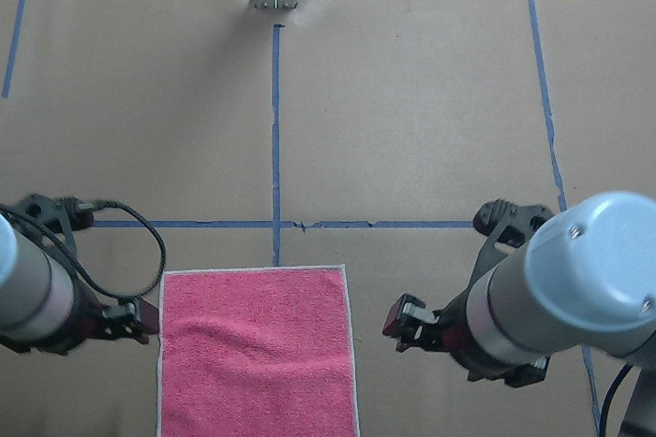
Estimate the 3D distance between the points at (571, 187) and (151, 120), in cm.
61.0
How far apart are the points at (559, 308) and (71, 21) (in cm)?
92.5
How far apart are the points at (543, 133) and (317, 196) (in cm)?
34.7
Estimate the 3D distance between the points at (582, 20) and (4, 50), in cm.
89.5
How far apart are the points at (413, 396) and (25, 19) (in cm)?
82.0
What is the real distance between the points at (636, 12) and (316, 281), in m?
0.690
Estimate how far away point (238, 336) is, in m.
0.832
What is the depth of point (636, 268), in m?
0.353
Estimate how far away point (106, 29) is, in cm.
102.1
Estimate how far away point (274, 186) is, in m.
0.923
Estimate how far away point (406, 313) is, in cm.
57.1
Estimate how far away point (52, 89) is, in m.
0.974
